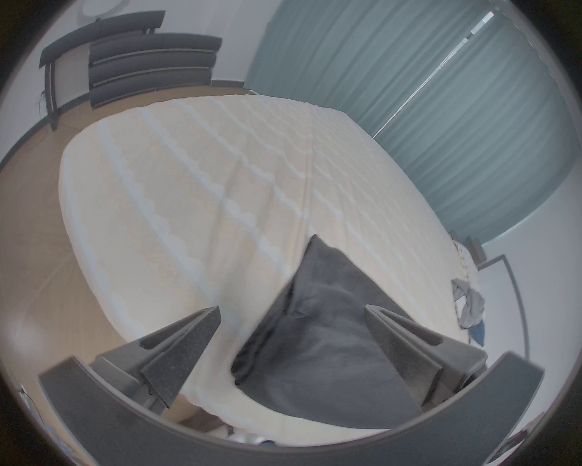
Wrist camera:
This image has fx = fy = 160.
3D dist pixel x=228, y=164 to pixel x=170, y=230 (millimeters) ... 121
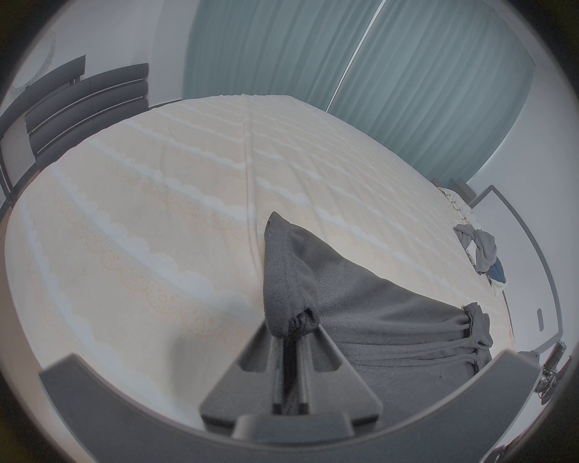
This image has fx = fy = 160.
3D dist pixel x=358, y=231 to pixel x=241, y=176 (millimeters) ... 164
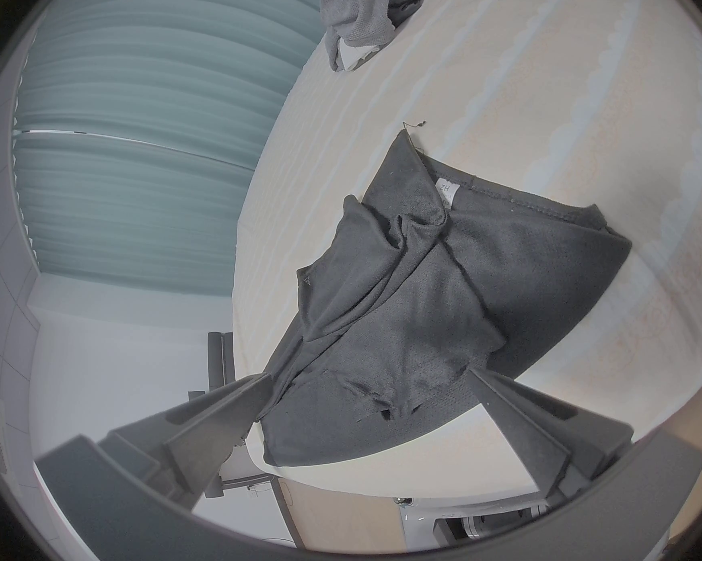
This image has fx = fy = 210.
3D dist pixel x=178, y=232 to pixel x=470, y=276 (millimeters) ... 2146
